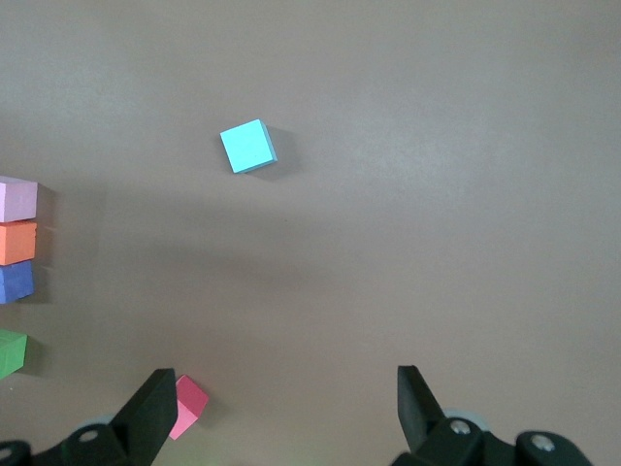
<question>How far is it from the spot at 431,168 over to the spot at 350,272? In m, please.</question>
<answer>About 0.205 metres, straight-line.</answer>
<question>Tell me the distance from the viewpoint to the spot at 350,272. In m, please.</question>
<answer>It's 0.608 metres away.</answer>
<question>i need the depth for the spot at 191,311
In m, please.</question>
<answer>0.632 metres, roughly.</answer>
<question>Is the distance from the camera to the spot at 509,424 smaller than the distance from the camera to the spot at 430,29? Return a boolean.</question>
<answer>false</answer>
<question>What depth does the camera see the spot at 551,234 at? In m, please.</question>
<answer>Roughly 0.582 metres.</answer>
<question>I want to know how far the spot at 430,29 is from the spot at 131,217. In m, please.</question>
<answer>Looks like 0.547 metres.</answer>
